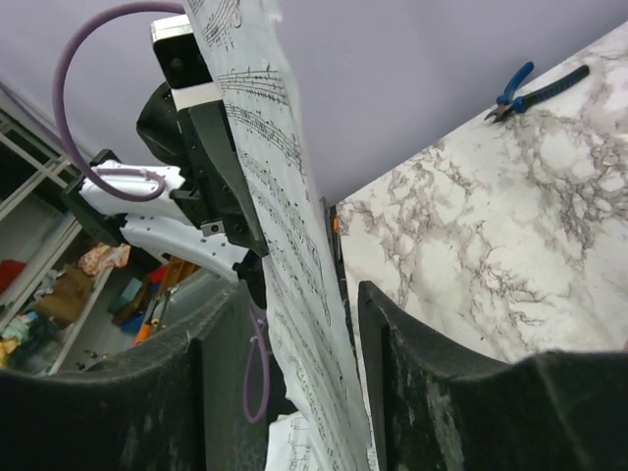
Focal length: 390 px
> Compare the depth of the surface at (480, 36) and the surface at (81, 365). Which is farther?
The surface at (81, 365)
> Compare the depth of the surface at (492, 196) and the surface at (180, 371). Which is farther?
The surface at (492, 196)
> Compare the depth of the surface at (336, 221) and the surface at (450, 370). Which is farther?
The surface at (336, 221)
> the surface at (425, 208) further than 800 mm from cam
No
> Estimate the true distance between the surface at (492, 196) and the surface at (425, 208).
104 mm
